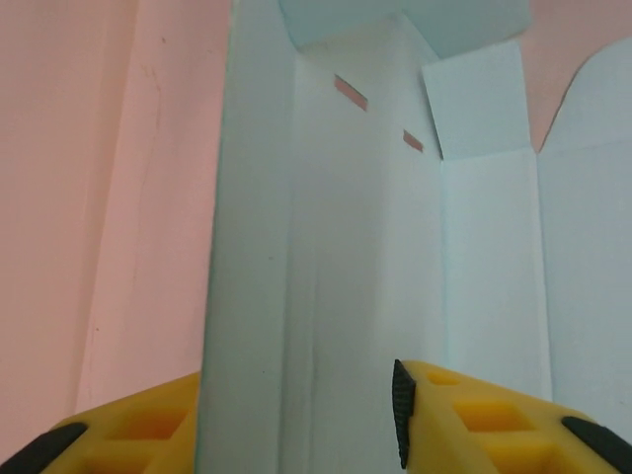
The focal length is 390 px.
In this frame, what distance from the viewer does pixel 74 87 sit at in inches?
13.64

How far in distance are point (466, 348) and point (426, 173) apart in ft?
0.259

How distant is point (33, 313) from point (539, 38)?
1.380ft

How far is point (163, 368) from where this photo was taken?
0.982 feet

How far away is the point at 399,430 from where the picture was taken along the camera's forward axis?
8.8 centimetres

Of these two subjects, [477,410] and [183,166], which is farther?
[183,166]

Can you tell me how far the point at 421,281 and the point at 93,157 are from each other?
13.41 inches

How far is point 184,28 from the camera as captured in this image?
31.9 centimetres

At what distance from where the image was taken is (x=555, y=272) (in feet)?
0.503

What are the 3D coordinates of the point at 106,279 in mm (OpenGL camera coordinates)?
(-197, -41, -362)

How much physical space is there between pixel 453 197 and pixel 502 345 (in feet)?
0.221

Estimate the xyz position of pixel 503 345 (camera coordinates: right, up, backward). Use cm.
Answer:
(7.9, -4.6, -16.3)

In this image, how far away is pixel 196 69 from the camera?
1.001 ft

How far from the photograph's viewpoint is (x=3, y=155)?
313 mm

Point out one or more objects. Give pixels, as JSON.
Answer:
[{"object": "paper box", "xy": [345, 247]}]

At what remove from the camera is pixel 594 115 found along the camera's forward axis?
0.491 ft

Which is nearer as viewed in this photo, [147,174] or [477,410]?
[477,410]

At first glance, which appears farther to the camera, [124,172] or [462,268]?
[124,172]
